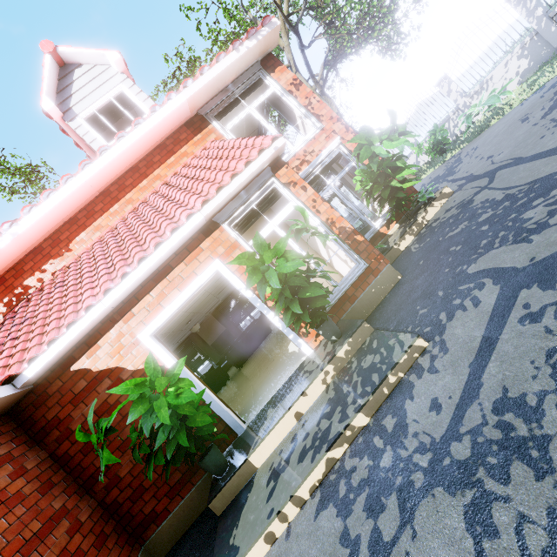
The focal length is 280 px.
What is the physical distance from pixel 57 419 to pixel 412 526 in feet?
15.8

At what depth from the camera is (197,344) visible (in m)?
15.9

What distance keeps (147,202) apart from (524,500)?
7.31 m

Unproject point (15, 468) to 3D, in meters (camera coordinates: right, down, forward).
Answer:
(-3.37, 2.43, 3.56)

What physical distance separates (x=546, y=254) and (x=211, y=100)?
776 cm

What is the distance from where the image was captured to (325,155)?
7512 millimetres

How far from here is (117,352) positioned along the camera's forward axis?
435 centimetres

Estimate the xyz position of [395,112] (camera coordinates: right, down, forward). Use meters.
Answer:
(2.70, -3.82, 6.41)

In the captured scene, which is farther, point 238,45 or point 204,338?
point 204,338

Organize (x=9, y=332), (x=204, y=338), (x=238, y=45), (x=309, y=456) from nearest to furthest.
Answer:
(x=309, y=456)
(x=9, y=332)
(x=238, y=45)
(x=204, y=338)

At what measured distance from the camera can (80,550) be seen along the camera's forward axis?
3385 millimetres

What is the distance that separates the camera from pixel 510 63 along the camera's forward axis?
999 centimetres

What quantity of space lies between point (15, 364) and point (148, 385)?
2581mm

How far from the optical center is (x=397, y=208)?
22.5 ft

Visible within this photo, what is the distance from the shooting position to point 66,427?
413 cm

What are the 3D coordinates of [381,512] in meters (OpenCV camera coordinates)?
(0.69, 1.57, 1.87)

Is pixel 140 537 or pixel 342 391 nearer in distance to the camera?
pixel 342 391

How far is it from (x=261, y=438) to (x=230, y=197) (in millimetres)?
3692

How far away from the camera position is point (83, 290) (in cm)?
453

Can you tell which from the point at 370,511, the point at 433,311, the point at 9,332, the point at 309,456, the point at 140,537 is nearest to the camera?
the point at 370,511

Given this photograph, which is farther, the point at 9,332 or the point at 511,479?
the point at 9,332

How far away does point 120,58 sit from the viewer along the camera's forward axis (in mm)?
6895

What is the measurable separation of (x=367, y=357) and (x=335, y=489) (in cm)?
145
